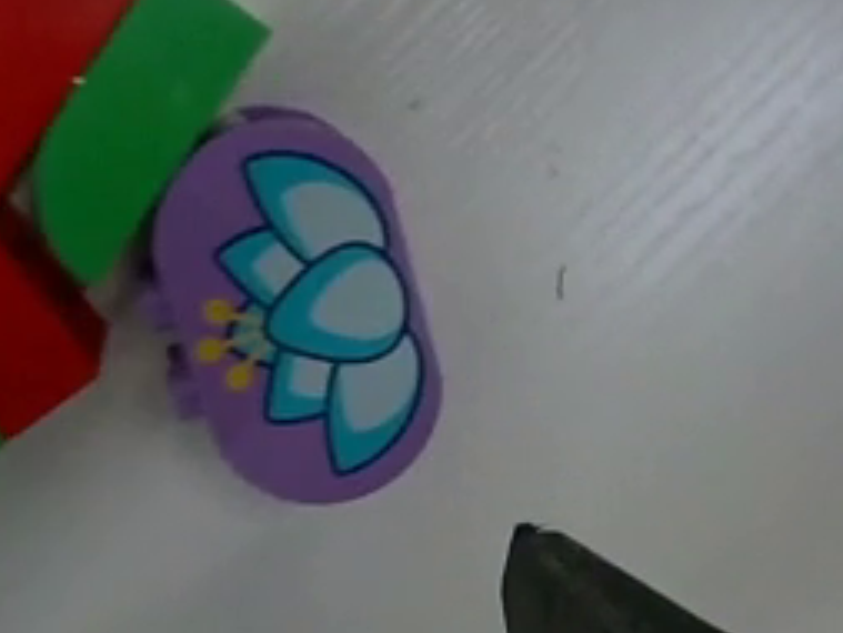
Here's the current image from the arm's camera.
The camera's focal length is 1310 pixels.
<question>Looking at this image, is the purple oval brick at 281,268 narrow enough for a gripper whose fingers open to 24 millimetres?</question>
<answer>No.</answer>
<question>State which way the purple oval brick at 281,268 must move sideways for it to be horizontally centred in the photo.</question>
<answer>right</answer>
